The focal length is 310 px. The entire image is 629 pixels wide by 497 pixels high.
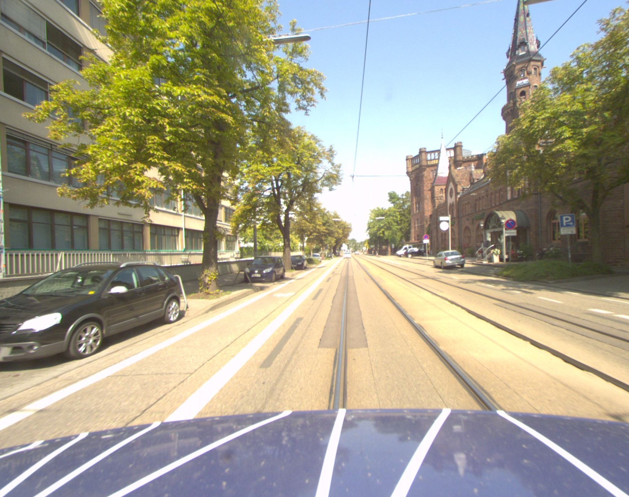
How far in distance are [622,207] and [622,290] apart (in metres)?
9.40

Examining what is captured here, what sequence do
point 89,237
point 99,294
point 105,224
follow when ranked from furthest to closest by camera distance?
point 105,224
point 89,237
point 99,294

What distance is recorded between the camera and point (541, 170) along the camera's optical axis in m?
15.1

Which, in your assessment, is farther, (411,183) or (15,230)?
(411,183)

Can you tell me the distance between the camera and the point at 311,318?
7.90 m

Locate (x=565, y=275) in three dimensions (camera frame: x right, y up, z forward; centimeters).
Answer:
(1127, -121, 1273)

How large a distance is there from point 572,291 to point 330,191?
67.2 feet

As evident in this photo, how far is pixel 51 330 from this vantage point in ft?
16.3

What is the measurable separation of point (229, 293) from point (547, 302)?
11.5 metres

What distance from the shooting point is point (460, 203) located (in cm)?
3902

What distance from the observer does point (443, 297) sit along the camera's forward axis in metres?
10.1

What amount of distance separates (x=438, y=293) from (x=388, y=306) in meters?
3.33

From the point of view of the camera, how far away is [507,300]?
9.01m

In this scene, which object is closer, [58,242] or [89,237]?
[58,242]

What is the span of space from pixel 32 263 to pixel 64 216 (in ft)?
13.5

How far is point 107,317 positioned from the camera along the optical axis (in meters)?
5.87

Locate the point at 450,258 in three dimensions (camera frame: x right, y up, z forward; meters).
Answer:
(10.90, -0.81, 23.47)

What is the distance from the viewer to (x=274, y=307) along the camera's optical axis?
10.0 m

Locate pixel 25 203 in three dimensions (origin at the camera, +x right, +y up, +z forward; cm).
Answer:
(-1599, 247, 1906)

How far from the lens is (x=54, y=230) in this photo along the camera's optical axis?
21.0m

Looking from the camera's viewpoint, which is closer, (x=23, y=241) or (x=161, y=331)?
(x=161, y=331)

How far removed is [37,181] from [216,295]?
1585 cm

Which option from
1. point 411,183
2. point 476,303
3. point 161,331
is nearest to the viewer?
point 161,331
